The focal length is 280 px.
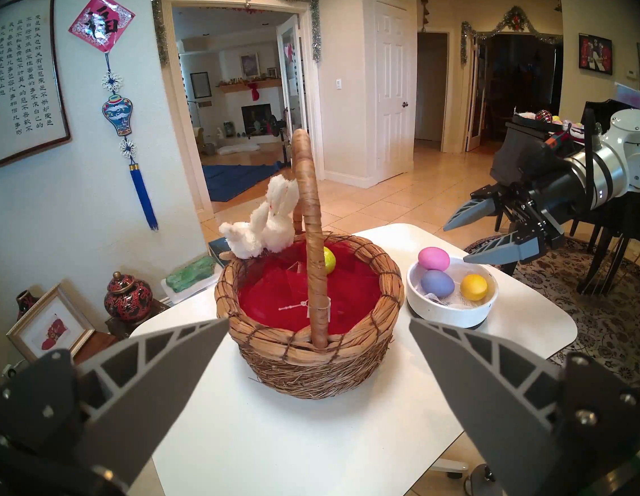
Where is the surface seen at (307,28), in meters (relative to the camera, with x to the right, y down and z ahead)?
(-0.133, -2.504, 2.841)

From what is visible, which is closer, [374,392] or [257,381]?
[374,392]

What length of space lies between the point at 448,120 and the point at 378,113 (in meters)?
1.739

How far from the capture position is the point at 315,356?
0.783ft

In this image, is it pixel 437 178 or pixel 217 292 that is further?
pixel 437 178

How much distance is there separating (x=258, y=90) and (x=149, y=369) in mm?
5057

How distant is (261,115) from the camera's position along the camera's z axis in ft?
14.671

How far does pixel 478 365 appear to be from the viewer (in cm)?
7.3

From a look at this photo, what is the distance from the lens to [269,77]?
4.124 meters

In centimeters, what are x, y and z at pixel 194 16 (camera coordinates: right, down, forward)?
(-138.1, -255.2, 256.1)

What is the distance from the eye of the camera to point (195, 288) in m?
1.298

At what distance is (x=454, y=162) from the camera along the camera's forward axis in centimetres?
401.6

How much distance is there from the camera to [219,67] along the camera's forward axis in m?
4.139

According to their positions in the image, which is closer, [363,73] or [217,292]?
[217,292]

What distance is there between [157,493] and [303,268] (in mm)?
313

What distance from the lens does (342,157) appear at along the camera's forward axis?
3390 mm

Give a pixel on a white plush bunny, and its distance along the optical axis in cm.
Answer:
[270, 224], 37.3 cm

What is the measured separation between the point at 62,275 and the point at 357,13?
10.821 ft
